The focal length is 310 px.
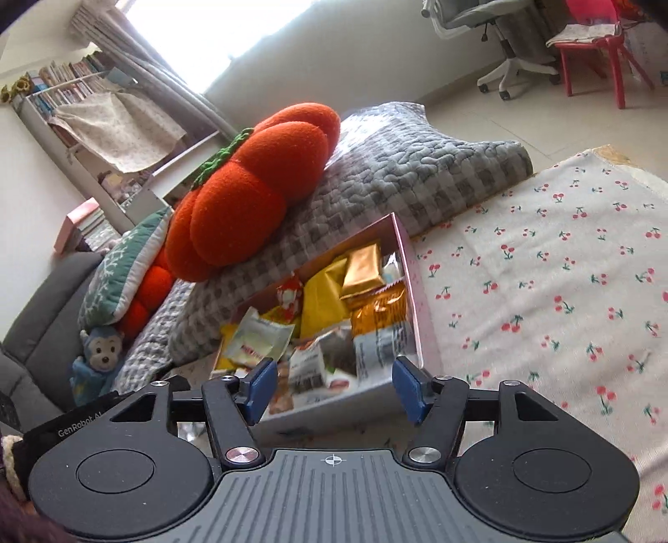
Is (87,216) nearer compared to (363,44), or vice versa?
(87,216)

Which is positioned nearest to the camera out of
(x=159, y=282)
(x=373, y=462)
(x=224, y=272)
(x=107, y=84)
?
(x=373, y=462)

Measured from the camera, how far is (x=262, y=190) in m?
0.363

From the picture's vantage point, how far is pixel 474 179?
31.2cm

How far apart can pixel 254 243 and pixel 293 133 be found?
156mm

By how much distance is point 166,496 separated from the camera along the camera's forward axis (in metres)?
0.040

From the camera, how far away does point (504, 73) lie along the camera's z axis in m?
1.206

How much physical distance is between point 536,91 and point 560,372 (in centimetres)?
164.0

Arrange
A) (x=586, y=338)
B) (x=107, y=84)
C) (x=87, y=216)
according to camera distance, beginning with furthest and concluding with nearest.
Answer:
1. (x=107, y=84)
2. (x=87, y=216)
3. (x=586, y=338)

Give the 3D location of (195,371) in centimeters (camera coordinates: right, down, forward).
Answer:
(-23.5, 14.0, 47.7)

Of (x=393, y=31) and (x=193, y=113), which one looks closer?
(x=393, y=31)

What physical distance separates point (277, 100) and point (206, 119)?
1.655 feet

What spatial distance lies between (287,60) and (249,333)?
2.055 meters

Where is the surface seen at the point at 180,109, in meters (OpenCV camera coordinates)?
(-1.060, -1.230, 1.685)

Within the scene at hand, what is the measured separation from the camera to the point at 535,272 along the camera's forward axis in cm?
21.4

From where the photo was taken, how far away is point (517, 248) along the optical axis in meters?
0.241

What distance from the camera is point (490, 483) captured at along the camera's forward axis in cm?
4.4

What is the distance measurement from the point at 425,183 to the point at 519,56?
5.576 feet

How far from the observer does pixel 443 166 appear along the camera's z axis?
1.057ft

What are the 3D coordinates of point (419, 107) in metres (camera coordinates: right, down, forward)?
(0.218, -0.467, 0.683)

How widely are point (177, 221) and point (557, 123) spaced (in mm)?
1282

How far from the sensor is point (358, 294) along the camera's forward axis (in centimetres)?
26.2

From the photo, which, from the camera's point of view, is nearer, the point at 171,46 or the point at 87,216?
the point at 87,216
